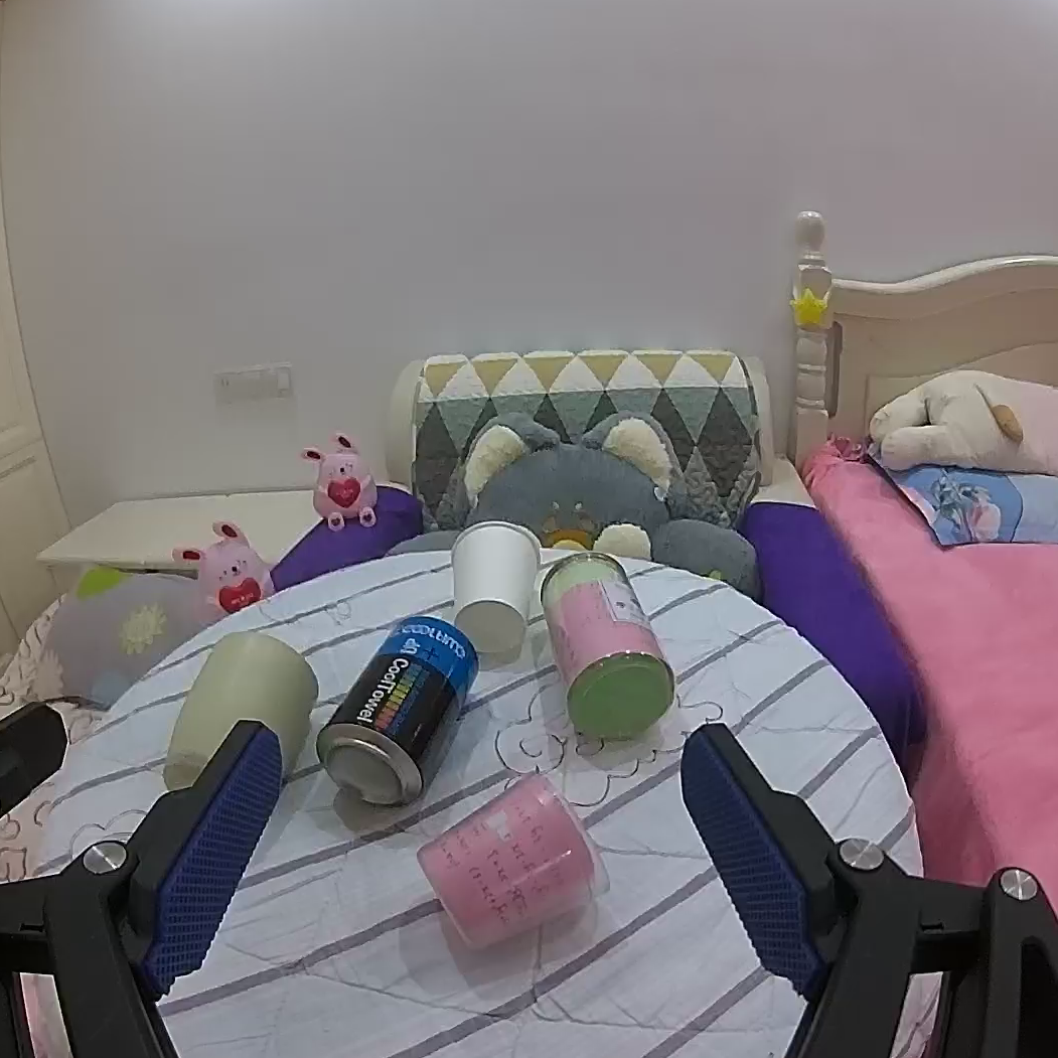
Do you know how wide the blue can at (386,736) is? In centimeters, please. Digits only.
6.1

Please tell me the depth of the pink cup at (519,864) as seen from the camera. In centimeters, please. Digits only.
23.5

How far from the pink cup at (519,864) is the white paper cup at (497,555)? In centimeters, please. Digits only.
27.1

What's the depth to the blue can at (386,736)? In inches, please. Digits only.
12.2

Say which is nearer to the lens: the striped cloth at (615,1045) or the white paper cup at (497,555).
striped cloth

